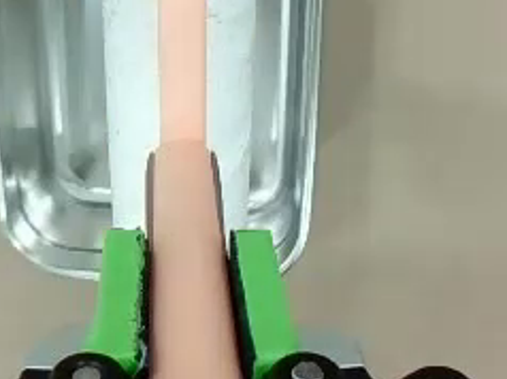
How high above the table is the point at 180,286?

~21.0 cm.

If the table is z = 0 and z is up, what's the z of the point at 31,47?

~1.7 cm.

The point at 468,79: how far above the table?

~0.0 cm.

